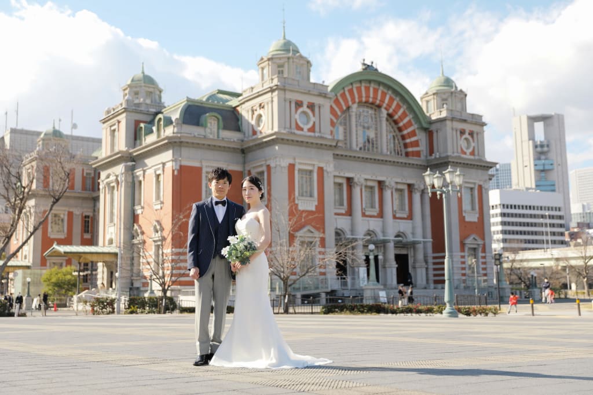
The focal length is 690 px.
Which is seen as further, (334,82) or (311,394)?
(334,82)

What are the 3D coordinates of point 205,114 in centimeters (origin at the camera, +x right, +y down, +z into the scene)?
(-625, -566, 4703)

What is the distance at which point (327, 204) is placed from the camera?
46875mm

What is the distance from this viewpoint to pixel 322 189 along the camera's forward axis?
4697 centimetres

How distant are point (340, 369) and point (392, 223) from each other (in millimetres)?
44840

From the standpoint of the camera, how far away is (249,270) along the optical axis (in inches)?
348

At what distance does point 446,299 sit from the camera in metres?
26.8

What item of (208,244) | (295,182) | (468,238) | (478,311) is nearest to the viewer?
(208,244)

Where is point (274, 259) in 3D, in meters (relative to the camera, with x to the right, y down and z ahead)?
(-1.30, 3.62, 39.88)

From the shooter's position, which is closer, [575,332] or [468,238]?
[575,332]

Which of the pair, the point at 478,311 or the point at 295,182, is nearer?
the point at 478,311

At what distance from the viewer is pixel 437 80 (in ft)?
194

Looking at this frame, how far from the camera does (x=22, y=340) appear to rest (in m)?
13.6

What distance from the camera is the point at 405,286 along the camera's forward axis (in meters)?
50.0

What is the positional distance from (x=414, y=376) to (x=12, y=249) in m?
68.9

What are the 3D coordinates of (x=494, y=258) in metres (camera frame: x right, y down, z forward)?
(12.01, 3.66, 41.53)

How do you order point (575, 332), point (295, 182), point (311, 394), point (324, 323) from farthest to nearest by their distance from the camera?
point (295, 182) > point (324, 323) > point (575, 332) > point (311, 394)

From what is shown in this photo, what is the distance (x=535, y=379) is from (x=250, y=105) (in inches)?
1646

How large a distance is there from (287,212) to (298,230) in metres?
1.70

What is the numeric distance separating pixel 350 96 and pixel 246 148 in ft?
31.2

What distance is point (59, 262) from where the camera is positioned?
62594 millimetres

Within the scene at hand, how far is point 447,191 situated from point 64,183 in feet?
73.8

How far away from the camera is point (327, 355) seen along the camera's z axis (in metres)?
9.83
